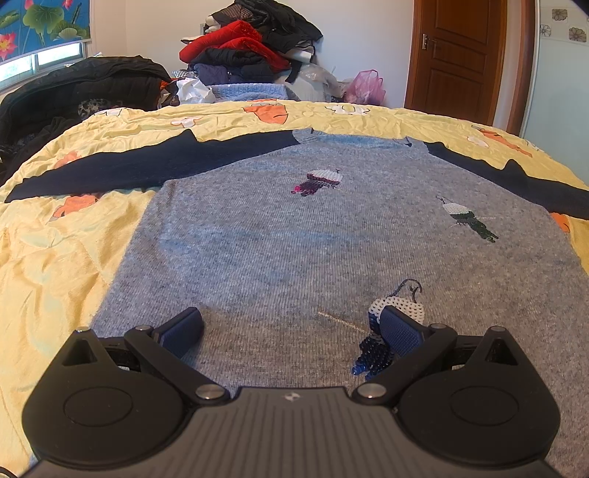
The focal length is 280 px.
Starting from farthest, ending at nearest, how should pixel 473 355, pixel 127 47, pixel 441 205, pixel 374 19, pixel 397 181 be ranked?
pixel 127 47 > pixel 374 19 > pixel 397 181 > pixel 441 205 > pixel 473 355

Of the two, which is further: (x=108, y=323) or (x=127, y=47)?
(x=127, y=47)

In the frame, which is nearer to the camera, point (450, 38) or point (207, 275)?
point (207, 275)

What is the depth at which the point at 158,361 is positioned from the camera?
7.0cm

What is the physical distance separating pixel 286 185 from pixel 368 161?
12.3 centimetres

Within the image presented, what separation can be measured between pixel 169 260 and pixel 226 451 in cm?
15.4

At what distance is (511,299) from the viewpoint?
147 millimetres

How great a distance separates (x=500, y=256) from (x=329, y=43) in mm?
2299

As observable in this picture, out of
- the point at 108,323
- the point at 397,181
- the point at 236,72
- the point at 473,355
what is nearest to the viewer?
the point at 473,355

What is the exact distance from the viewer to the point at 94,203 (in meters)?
0.235

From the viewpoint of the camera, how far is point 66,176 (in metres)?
0.263

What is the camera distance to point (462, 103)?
6.021 feet

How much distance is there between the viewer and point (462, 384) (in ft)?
0.174

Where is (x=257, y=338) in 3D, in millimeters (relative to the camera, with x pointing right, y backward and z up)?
(-18, -133, -48)

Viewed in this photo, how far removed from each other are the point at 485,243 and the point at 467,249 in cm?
2.7

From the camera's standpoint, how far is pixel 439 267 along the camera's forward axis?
17.3cm

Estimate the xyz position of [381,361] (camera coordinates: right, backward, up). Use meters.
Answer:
(0.045, -0.124, -0.059)

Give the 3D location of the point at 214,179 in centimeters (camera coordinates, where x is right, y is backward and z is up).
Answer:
(-7.7, -26.0, 6.5)

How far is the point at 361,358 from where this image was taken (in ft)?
0.411

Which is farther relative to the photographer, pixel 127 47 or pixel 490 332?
pixel 127 47

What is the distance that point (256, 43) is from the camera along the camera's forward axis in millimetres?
1319

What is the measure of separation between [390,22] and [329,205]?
234.6cm

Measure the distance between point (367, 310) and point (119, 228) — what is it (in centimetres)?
20.3
